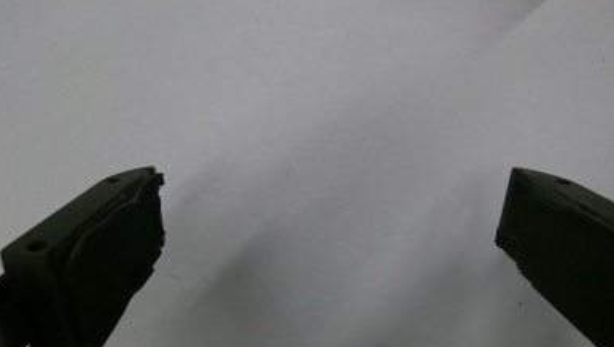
What distance is the spot at pixel x=280, y=312 from the camera at (millimeters)? Leave out the unit.
=> 108
Checking: how far is the spot at pixel x=194, y=249 from my camera right now (millimeters)? Leave out the unit.
=> 119
Checking: how far is the spot at pixel x=88, y=315 from my camera right now (millimeters)? Leave out the unit.
=> 62
